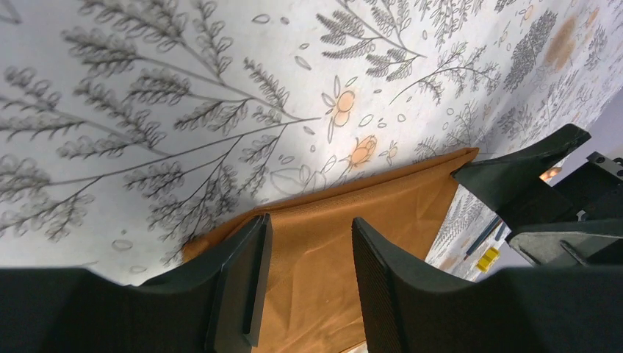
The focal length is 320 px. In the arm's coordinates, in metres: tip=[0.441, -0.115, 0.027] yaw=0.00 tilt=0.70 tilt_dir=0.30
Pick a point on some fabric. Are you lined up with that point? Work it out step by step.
Fabric: pixel (401, 198)
Going straight down, the gripper lands at: (290, 203)
Offset right in the image ≈ 0.091 m
Offset up in the image ≈ -0.045 m
Image right, in the arm's axes = (cos(yaw), sin(yaw)) = (cos(0.00), sin(0.00)) = (1.000, 0.000)
Image up, in the arm's axes = (-sin(yaw), cos(yaw)) = (0.000, 1.000)
Move = offset right * image right + offset up * image up = 0.091 * (1.000, 0.000) + (-0.045) * (0.000, 1.000) = (0.091, -0.045) m
Target = tip + move = (0.441, -0.115) + (0.091, -0.045) = (0.532, -0.160) m
Length of the move = sqrt(0.091^2 + (-0.045)^2) = 0.102 m
Lined up (within 0.02 m)? 0.102 >= 0.02, so no
